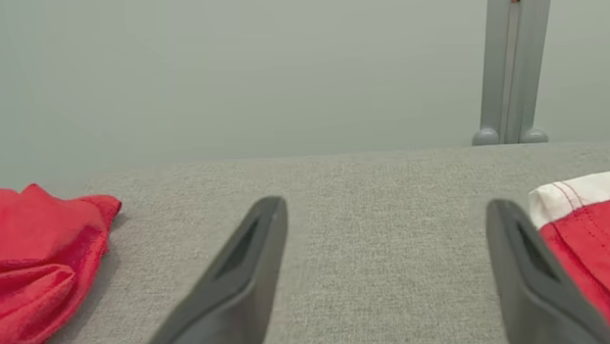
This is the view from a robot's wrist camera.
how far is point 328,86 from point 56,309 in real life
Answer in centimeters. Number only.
50.5
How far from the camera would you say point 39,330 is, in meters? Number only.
0.255
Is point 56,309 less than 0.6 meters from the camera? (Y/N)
Y
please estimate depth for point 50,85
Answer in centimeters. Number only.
74.5
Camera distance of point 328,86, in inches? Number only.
27.8
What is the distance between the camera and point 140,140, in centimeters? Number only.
77.5
